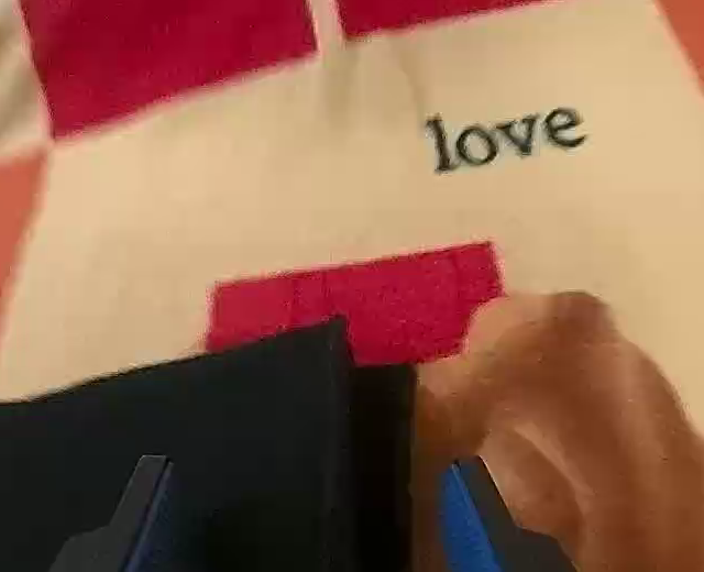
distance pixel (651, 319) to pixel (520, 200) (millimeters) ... 60
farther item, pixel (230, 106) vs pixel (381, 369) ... pixel (230, 106)
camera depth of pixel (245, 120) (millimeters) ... 256
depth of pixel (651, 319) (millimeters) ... 176
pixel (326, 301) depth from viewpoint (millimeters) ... 203
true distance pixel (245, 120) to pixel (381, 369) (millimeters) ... 129
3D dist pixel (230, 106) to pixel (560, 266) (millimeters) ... 144
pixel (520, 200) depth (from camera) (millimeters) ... 213
